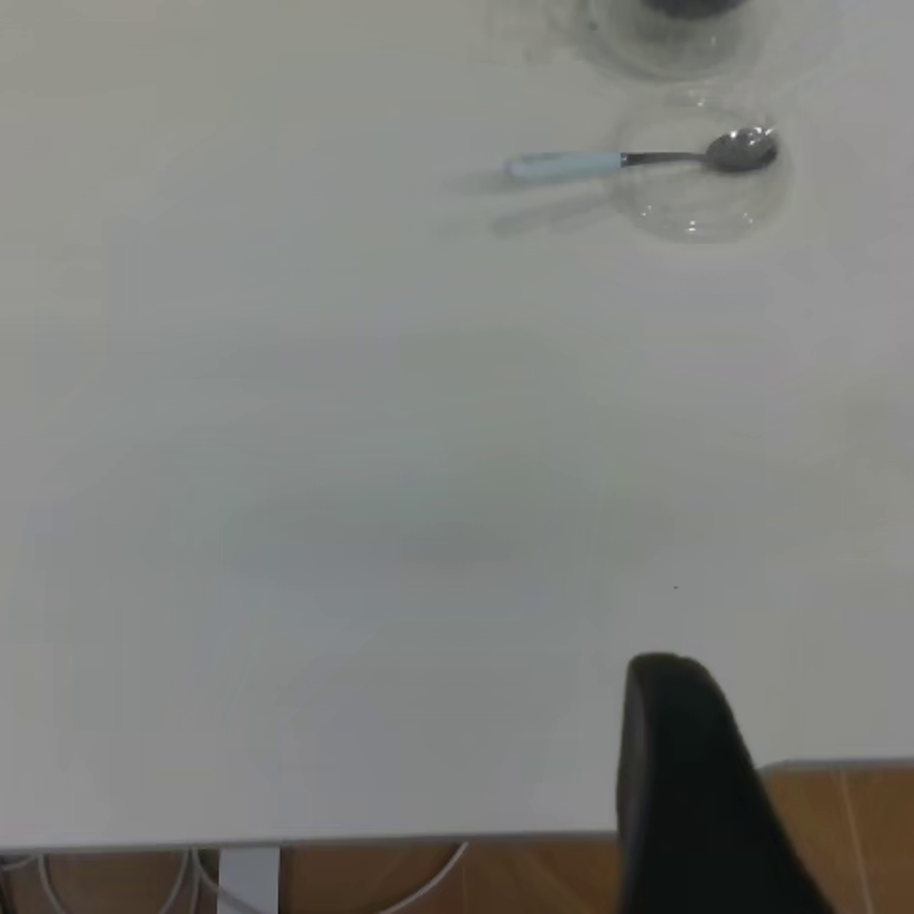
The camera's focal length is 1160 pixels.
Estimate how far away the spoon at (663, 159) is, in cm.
57.1
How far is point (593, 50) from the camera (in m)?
0.611
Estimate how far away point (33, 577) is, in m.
0.493
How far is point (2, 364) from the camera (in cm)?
53.8
